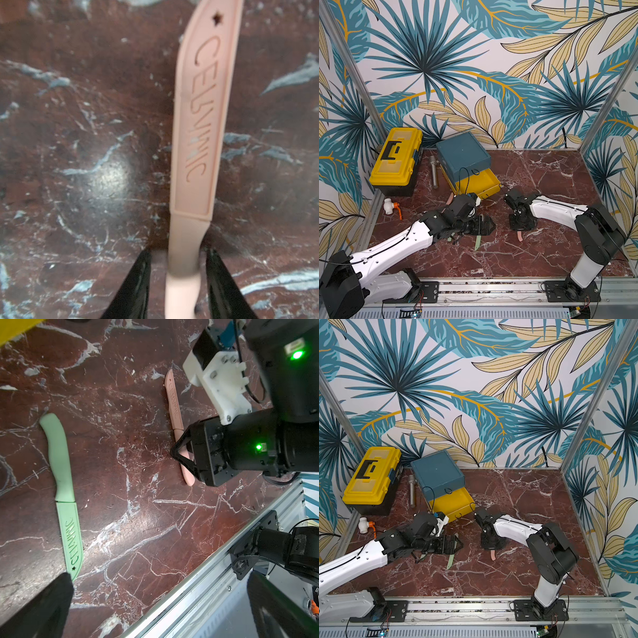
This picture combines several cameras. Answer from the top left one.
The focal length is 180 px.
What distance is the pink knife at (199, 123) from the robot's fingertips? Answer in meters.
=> Something like 0.07 meters.
